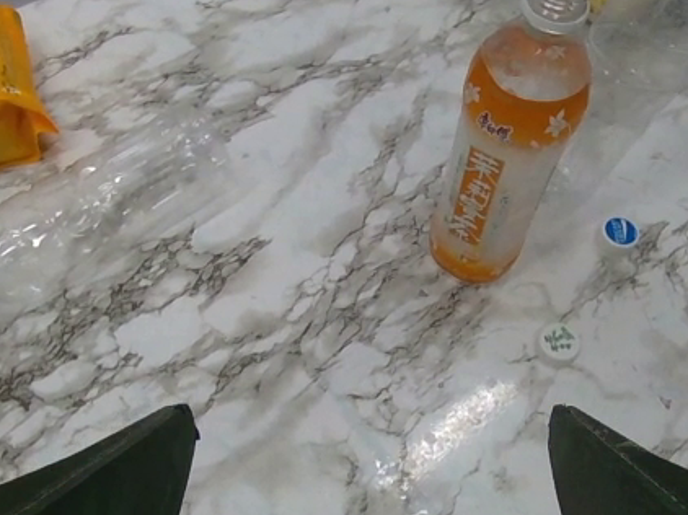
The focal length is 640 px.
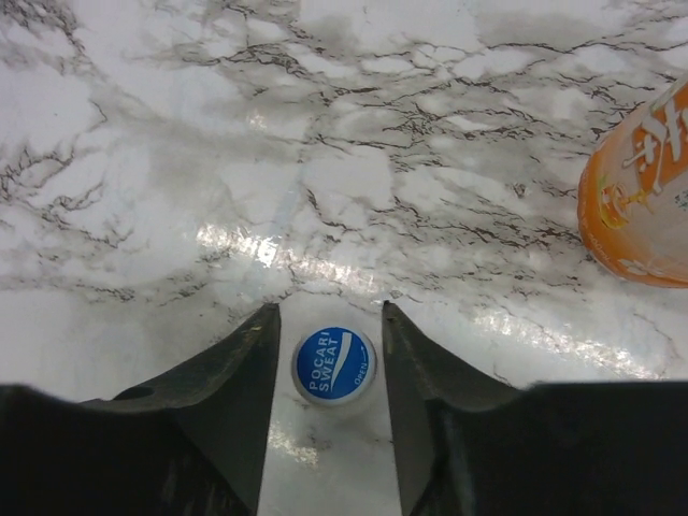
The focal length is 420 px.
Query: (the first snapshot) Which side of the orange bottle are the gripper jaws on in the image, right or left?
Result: left
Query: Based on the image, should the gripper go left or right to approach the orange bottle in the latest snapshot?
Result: right
